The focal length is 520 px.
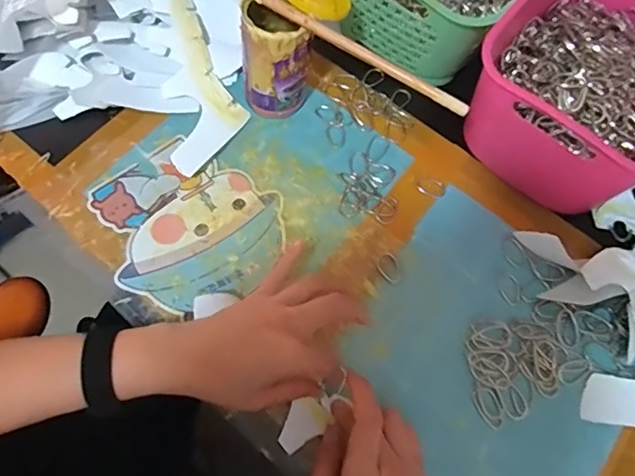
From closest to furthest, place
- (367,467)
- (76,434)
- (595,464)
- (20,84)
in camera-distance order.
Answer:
(367,467) < (595,464) < (20,84) < (76,434)

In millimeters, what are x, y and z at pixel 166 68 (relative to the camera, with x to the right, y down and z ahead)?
(-158, -177, 525)

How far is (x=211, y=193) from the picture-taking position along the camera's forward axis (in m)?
0.496

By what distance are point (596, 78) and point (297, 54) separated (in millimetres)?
287

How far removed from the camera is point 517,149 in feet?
1.593

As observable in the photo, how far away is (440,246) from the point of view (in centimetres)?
49.9

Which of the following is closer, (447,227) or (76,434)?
(447,227)

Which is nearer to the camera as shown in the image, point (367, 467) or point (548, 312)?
point (367, 467)

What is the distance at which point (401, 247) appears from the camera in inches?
19.48

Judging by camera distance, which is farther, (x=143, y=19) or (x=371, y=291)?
(x=143, y=19)

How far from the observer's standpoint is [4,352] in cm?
36.5

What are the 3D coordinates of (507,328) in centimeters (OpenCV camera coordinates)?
(16.5, 7.7, 47.3)

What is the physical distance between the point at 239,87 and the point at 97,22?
0.520ft

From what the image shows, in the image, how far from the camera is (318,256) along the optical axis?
0.482 m

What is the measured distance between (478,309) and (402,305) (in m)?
0.069

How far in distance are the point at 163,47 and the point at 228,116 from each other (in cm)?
10.1

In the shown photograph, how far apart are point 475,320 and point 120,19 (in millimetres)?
460

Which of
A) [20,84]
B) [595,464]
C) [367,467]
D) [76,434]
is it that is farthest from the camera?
[76,434]

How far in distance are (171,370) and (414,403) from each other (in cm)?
20.1

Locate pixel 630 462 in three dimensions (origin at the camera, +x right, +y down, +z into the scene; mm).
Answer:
(253, 180, 450)

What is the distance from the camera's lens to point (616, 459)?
0.449 metres

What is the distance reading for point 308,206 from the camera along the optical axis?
0.499 metres

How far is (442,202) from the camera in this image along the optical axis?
1.698ft
